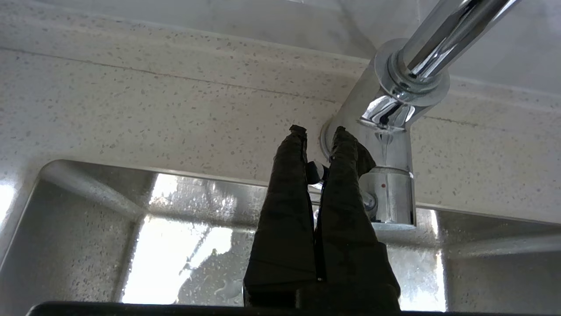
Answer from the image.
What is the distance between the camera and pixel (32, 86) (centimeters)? 24.8 centimeters
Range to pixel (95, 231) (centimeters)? 31.1 centimeters
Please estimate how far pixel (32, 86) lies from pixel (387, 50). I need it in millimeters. 296 millimeters
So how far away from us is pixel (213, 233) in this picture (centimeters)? 43.6 centimeters
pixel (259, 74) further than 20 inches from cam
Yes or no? no
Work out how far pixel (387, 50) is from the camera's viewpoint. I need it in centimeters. 18.7 centimeters
